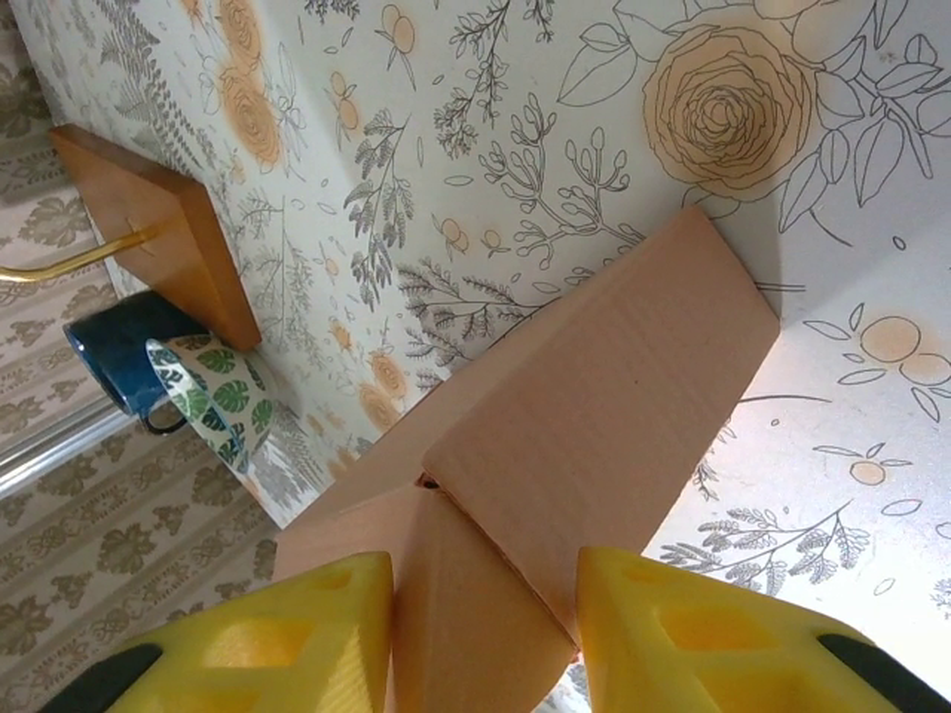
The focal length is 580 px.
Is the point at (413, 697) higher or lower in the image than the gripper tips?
Lower
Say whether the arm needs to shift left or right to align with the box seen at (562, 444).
Right
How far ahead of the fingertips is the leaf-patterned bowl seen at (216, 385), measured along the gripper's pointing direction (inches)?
11.0 in
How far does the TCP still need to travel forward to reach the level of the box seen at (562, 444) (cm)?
2.1 cm
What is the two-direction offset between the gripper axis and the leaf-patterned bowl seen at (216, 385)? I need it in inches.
7.0 in left, then 4.4 in down
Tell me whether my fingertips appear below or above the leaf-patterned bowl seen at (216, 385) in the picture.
Below
